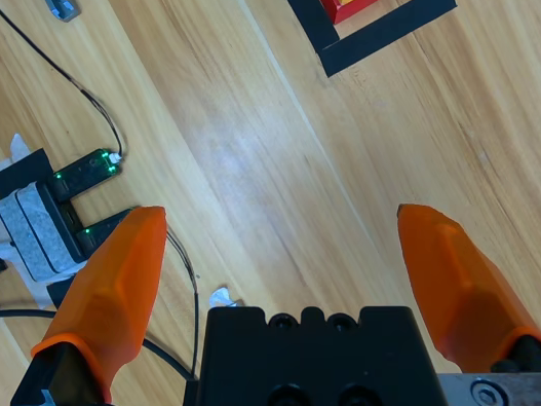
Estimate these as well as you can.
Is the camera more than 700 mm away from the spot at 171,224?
no
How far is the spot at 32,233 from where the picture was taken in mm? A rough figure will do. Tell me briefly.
Roughly 316 mm from the viewpoint.
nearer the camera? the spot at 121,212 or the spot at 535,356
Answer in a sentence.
The spot at 535,356 is the nearer one.
